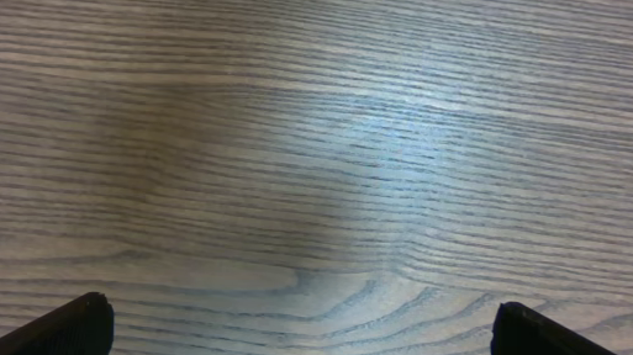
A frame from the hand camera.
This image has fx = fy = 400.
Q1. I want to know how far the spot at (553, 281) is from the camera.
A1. about 21.1cm

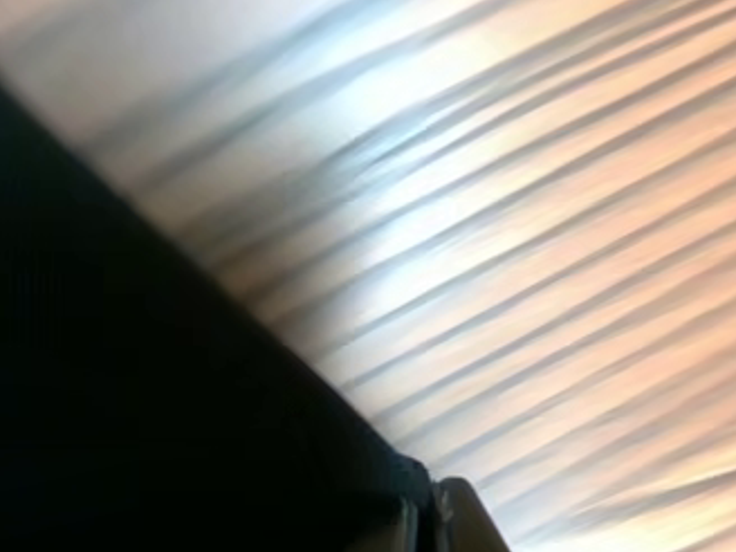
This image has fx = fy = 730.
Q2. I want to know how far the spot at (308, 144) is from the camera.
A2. about 11.4cm

